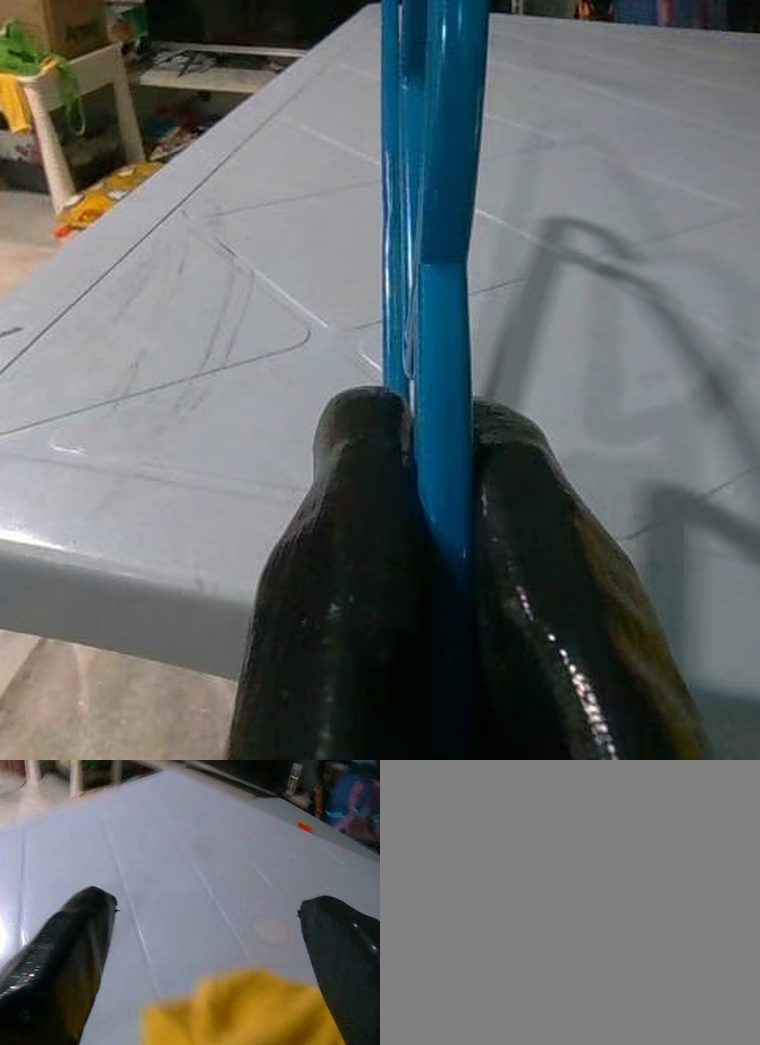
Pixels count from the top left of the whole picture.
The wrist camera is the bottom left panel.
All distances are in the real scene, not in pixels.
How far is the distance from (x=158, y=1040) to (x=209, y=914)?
15.9 centimetres

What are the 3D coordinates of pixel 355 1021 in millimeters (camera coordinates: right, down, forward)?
(43, 31, 75)

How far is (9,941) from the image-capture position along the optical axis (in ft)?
0.810

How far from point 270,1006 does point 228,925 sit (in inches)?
4.24

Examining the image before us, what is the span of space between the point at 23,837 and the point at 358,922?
15.19 inches

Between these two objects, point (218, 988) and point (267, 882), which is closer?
point (218, 988)

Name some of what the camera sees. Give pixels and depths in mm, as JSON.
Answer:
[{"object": "yellow garment", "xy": [241, 1022], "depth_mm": 235}]

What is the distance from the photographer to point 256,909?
0.369 meters

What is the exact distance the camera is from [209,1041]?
0.715 ft

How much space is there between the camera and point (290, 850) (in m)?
0.526

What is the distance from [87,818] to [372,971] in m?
0.432

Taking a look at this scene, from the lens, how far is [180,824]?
1.598 feet

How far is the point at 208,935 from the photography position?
31.4cm

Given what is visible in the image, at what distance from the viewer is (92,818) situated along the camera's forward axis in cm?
42.8

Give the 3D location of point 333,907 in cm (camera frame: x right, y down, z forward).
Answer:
(4.4, 0.1, 8.8)

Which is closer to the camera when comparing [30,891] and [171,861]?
[30,891]

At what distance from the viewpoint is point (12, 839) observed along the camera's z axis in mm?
344

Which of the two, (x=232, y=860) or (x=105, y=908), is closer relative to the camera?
(x=105, y=908)
